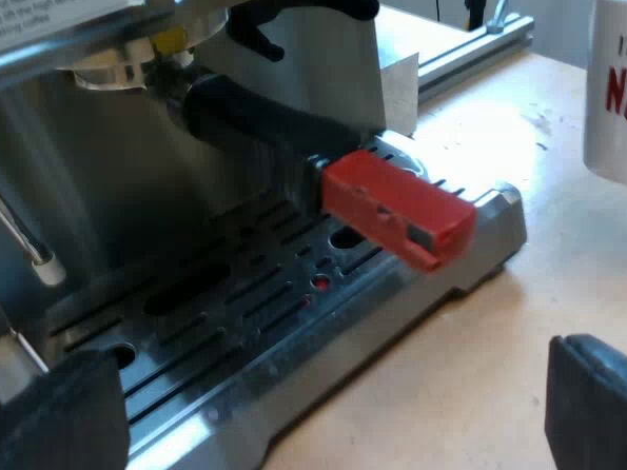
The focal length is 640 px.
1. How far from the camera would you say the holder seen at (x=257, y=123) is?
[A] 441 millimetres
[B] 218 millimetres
B
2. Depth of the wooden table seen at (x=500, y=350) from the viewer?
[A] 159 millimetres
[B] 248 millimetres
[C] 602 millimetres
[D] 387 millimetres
D
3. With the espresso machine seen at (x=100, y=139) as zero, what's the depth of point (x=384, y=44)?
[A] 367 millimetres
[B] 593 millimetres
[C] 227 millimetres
C
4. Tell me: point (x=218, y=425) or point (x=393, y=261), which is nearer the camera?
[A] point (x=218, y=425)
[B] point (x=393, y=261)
A
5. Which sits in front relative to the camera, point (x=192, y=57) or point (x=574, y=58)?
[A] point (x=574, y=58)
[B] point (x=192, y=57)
B
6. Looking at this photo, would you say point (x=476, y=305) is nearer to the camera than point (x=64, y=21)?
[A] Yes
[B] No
B
